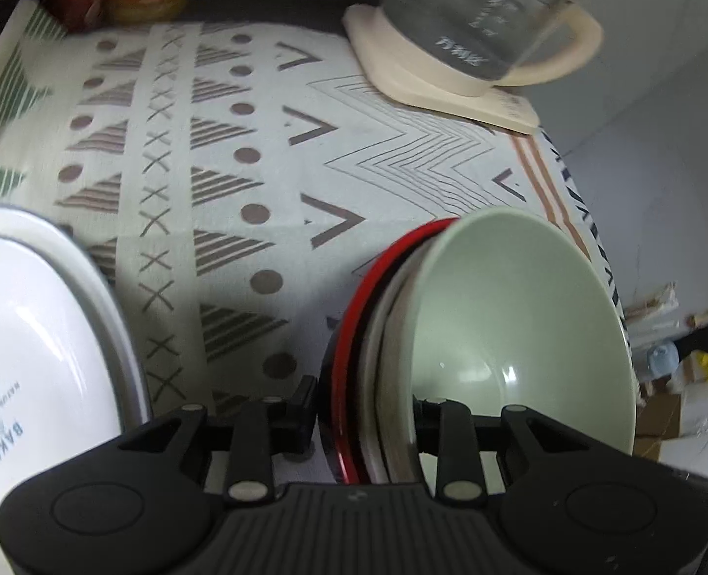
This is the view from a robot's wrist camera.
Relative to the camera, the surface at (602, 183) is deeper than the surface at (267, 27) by 526 mm.
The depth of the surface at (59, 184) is 163 mm.
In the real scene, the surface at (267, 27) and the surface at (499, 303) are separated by 305 mm, point to point.
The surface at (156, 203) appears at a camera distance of 186 mm.
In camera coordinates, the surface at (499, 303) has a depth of 182 mm.
